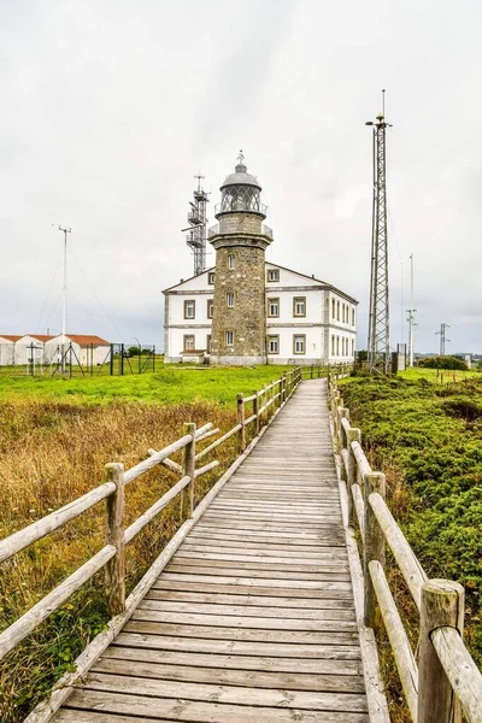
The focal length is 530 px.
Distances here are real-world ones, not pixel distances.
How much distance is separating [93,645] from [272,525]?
3.04 meters

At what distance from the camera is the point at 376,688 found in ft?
10.0

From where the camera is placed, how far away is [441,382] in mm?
23219

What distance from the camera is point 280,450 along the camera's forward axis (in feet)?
35.7

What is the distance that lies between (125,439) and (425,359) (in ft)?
125

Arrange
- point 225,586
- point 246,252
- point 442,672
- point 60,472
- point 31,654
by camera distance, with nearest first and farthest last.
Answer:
point 442,672 < point 31,654 < point 225,586 < point 60,472 < point 246,252

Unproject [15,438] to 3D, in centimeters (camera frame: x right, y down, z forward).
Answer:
(-495, 168, 1169)

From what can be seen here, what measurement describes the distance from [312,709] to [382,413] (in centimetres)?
939

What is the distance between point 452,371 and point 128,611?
35.3 m

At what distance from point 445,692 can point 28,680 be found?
251cm

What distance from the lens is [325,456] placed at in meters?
10.3

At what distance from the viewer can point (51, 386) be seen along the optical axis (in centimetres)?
2281

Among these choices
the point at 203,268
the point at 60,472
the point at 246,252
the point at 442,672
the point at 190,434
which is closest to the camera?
the point at 442,672

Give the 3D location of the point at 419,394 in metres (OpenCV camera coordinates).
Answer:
(5.33, 0.99, 15.91)

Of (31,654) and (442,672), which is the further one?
(31,654)

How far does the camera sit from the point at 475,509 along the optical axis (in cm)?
572

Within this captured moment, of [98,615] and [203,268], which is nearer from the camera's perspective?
[98,615]

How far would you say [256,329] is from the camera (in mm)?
37344

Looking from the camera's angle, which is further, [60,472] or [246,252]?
[246,252]

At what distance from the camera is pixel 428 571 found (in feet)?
16.7

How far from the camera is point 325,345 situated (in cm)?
4219

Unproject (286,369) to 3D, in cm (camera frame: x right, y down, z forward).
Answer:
(297, 51, 3509)

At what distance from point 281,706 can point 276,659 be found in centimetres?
48
